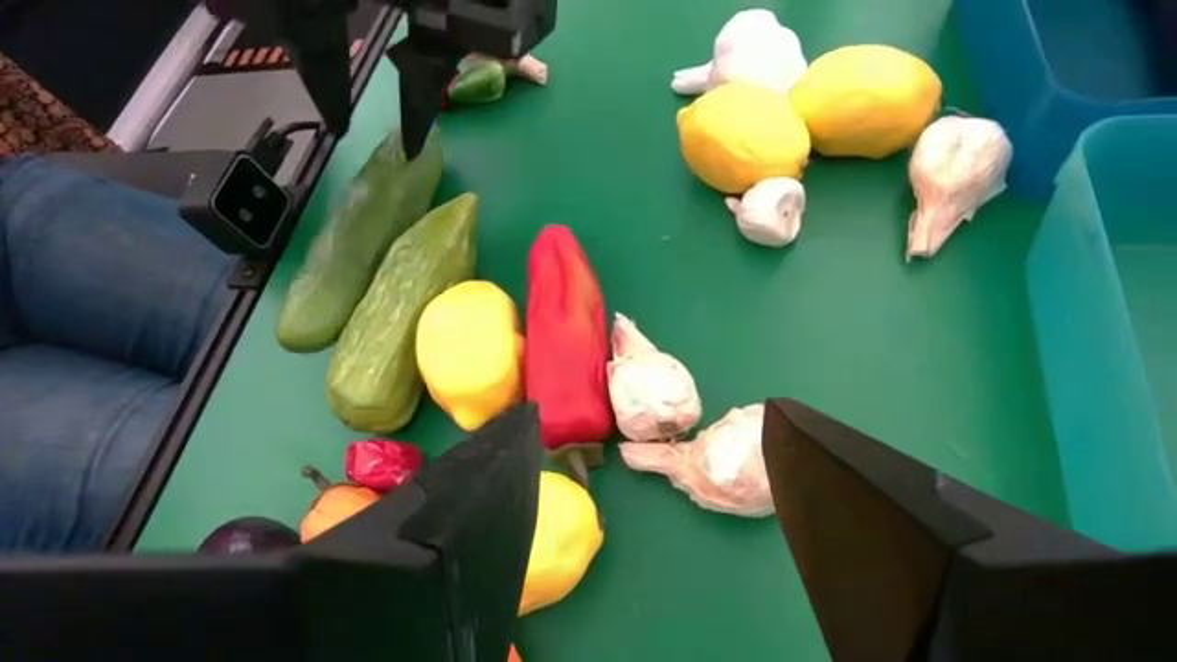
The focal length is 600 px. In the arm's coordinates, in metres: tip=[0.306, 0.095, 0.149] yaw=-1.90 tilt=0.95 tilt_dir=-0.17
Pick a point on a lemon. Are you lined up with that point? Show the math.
Lemon: pixel (742, 127)
Going straight down, the gripper lands at: (697, 582)
Offset right in the image ≈ 0.043 m
Offset up in the image ≈ 0.192 m
Image right, in the arm's axes = (cos(yaw), sin(yaw)) = (cos(-1.90), sin(-1.90)) = (-0.323, -0.946)
Image up, in the arm's axes = (-sin(yaw), cos(yaw)) = (0.946, -0.323)
Move = offset right × image right + offset up × image up = 0.043 × (-0.323, -0.946) + 0.192 × (0.946, -0.323) = (0.168, -0.103) m
Goal = tip + move = (0.306, 0.095) + (0.168, -0.103) = (0.474, -0.008) m
Distance to move = √(0.168² + (-0.103)²) = 0.197 m
Lined up (within 0.02 m)? 0.197 ≥ 0.02, so no
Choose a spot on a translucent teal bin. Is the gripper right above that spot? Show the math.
Translucent teal bin: pixel (1100, 265)
Going straight down, the gripper lands at: (697, 582)
Offset right in the image ≈ 0.144 m
Offset up in the image ≈ 0.081 m
Image right, in the arm's axes = (cos(yaw), sin(yaw)) = (cos(-1.90), sin(-1.90)) = (-0.323, -0.946)
Image up, in the arm's axes = (-sin(yaw), cos(yaw)) = (0.946, -0.323)
Move = offset right × image right + offset up × image up = 0.144 × (-0.323, -0.946) + 0.081 × (0.946, -0.323) = (0.030, -0.162) m
Goal = tip + move = (0.306, 0.095) + (0.030, -0.162) = (0.336, -0.067) m
Distance to move = √(0.030² + (-0.162)²) = 0.165 m
Lined up (within 0.02 m)? 0.165 ≥ 0.02, so no
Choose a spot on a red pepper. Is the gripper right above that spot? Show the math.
Red pepper: pixel (565, 346)
Going straight down, the gripper lands at: (697, 582)
Offset right in the image ≈ -0.046 m
Offset up in the image ≈ 0.090 m
Image right, in the arm's axes = (cos(yaw), sin(yaw)) = (cos(-1.90), sin(-1.90)) = (-0.323, -0.946)
Image up, in the arm's axes = (-sin(yaw), cos(yaw)) = (0.946, -0.323)
Move = offset right × image right + offset up × image up = -0.046 × (-0.323, -0.946) + 0.090 × (0.946, -0.323) = (0.100, 0.014) m
Goal = tip + move = (0.306, 0.095) + (0.100, 0.014) = (0.406, 0.109) m
Distance to move = √(0.100² + 0.014²) = 0.101 m
Lined up (within 0.02 m)? 0.101 ≥ 0.02, so no
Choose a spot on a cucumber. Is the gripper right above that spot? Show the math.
Cucumber: pixel (374, 377)
Going straight down, the gripper lands at: (697, 582)
Offset right in the image ≈ -0.131 m
Offset up in the image ≈ 0.082 m
Image right, in the arm's axes = (cos(yaw), sin(yaw)) = (cos(-1.90), sin(-1.90)) = (-0.323, -0.946)
Image up, in the arm's axes = (-sin(yaw), cos(yaw)) = (0.946, -0.323)
Move = offset right × image right + offset up × image up = -0.131 × (-0.323, -0.946) + 0.082 × (0.946, -0.323) = (0.120, 0.097) m
Goal = tip + move = (0.306, 0.095) + (0.120, 0.097) = (0.426, 0.192) m
Distance to move = √(0.120² + 0.097²) = 0.154 m
Lined up (within 0.02 m)? 0.154 ≥ 0.02, so no
